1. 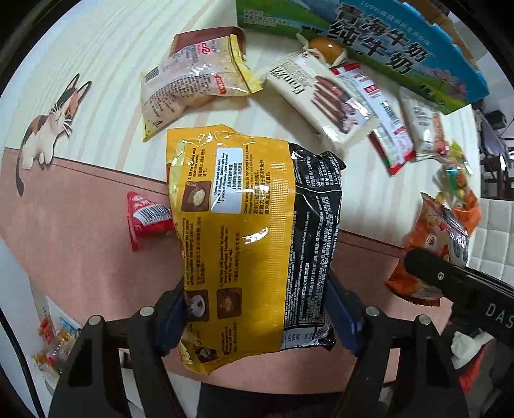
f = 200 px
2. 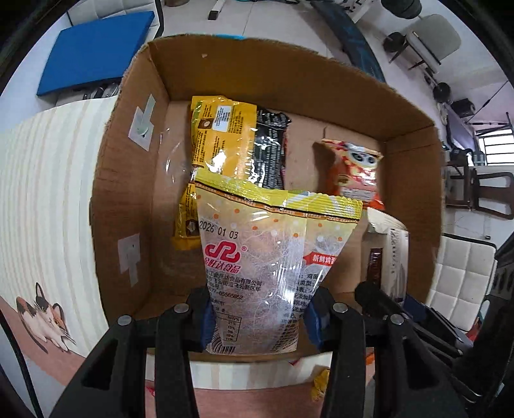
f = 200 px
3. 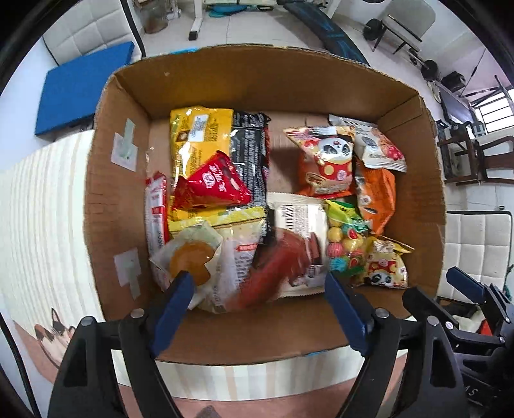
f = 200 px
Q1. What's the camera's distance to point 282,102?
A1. roughly 20.5 centimetres

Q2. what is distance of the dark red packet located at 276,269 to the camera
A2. roughly 18.9 centimetres

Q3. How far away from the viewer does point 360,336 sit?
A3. roughly 6.5 centimetres

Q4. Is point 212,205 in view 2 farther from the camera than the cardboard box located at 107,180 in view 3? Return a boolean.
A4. false

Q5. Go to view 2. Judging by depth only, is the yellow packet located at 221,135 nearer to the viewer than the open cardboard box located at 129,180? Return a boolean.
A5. false

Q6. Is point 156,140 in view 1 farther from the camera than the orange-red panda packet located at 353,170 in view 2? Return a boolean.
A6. false

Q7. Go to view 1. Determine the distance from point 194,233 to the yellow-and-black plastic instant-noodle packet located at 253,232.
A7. roughly 2.5 centimetres

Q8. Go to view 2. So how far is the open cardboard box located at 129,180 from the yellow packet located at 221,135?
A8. roughly 9.5 centimetres

